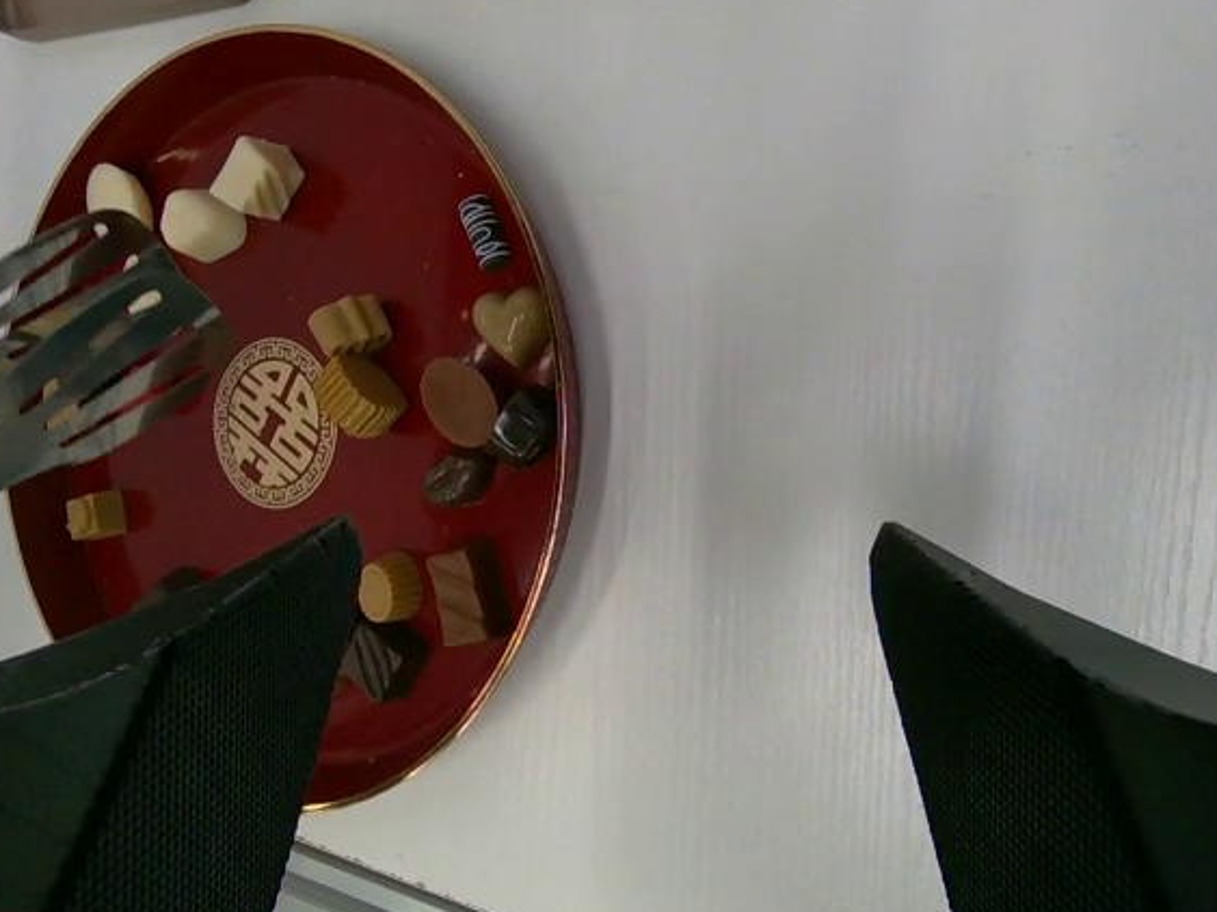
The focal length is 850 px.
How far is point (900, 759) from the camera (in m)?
0.25
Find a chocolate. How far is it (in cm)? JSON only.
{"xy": [526, 426], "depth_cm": 27.1}
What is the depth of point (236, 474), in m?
0.36
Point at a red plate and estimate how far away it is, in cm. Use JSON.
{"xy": [392, 158], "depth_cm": 31.8}
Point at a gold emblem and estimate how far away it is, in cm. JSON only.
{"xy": [275, 448], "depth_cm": 34.6}
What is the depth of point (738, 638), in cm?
26.8
